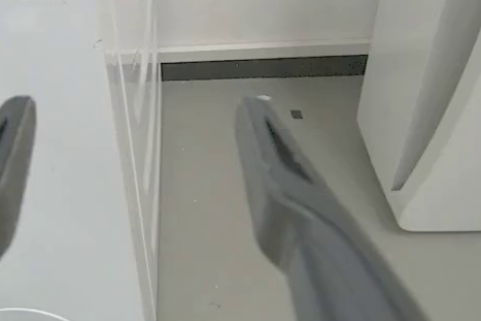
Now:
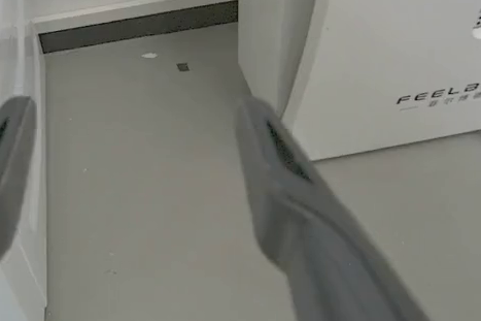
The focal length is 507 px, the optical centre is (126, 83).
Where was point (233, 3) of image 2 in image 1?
[359, 57]
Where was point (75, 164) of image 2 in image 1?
[186, 193]
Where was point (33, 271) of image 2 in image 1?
[152, 291]
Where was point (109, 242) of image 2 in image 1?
[215, 274]
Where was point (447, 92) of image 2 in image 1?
out of view
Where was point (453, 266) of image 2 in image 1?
out of view
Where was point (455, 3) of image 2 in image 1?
out of view
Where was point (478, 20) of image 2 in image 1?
out of view
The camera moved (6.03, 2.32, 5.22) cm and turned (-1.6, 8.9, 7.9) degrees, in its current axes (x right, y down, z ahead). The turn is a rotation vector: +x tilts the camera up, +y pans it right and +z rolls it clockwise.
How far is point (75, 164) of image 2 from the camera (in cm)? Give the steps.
Match in image 1: (186, 193)
Lens distortion: small
Without the rotation = (186, 193) rotated by (1.6, -8.9, -7.9) degrees = (120, 174)
Shift in x = 120 - 75 = 45 px
Pixels from centre = 120 - 126 = -6 px
Depth = (focal length · move right - pixels from centre · move ahead) / shift = (507 · 6.03 - (-6) · 5.22) / 45 = (3057.21 - (-31.32)) / 45 = 3088.53 / 45 = 68.6 cm
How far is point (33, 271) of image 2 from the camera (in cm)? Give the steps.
Match in image 1: (152, 291)
Lens distortion: small
Without the rotation = (152, 291) rotated by (1.6, -8.9, -7.9) degrees = (101, 275)
Shift in x = 101 - 33 = 68 px
Pixels from centre = 101 - 126 = -25 px
Depth = (focal length · move right - pixels from centre · move ahead) / shift = (507 · 6.03 - (-25) · 5.22) / 68 = (3057.21 - (-130.5)) / 68 = 3187.71 / 68 = 46.9 cm
